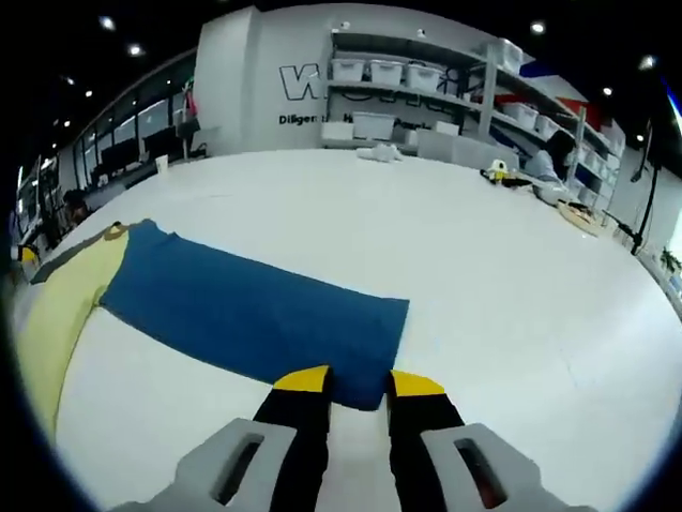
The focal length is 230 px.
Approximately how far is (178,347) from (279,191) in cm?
33.2

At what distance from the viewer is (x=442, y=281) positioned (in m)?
0.196

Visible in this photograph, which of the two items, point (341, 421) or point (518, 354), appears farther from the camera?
point (518, 354)

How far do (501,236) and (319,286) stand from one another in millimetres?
295

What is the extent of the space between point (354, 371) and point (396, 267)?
0.387ft

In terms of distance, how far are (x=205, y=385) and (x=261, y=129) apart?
2809mm

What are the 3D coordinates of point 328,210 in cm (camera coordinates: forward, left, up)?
(32.2, 1.9, 6.6)

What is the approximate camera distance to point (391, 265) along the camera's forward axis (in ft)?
0.707

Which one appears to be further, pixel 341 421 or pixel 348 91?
pixel 348 91

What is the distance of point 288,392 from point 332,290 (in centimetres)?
9.9

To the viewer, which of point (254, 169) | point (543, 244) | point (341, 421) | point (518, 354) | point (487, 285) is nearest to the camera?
point (341, 421)

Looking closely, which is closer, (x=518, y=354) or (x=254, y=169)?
(x=518, y=354)

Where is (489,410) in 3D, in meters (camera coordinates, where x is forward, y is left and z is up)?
(0.091, -0.089, -0.094)

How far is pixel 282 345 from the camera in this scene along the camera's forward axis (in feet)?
0.441

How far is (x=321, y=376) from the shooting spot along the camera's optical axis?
0.326 ft

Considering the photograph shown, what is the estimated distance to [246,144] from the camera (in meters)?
2.281

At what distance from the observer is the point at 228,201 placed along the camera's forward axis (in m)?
0.358

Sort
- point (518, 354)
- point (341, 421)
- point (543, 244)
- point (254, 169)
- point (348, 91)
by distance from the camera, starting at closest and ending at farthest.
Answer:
point (341, 421), point (518, 354), point (543, 244), point (254, 169), point (348, 91)

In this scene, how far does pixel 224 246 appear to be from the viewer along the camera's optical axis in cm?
23.6

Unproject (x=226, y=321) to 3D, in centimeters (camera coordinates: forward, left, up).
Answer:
(14.7, 8.5, -4.7)

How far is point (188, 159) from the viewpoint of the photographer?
5.915 ft

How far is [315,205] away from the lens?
1.109ft

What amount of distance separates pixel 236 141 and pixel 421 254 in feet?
8.601
